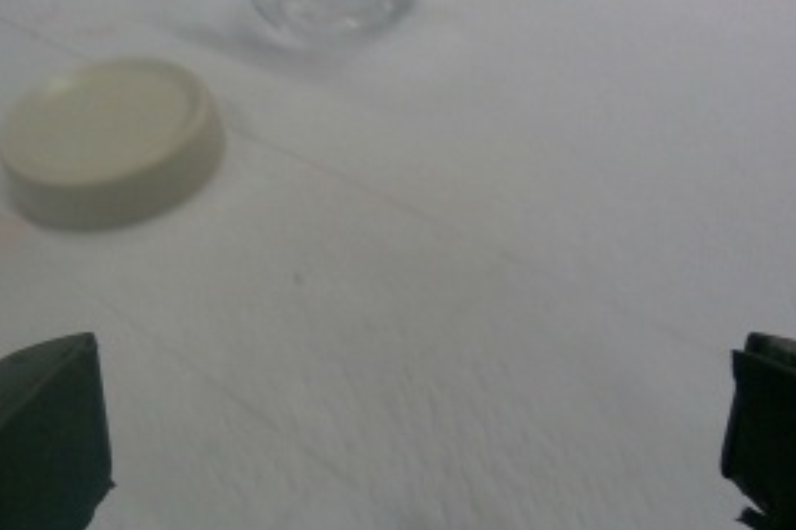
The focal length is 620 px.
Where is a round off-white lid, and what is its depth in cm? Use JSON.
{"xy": [110, 138], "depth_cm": 23.0}
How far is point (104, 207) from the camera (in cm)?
21.9
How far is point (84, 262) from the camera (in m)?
0.217
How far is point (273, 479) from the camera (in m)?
0.165
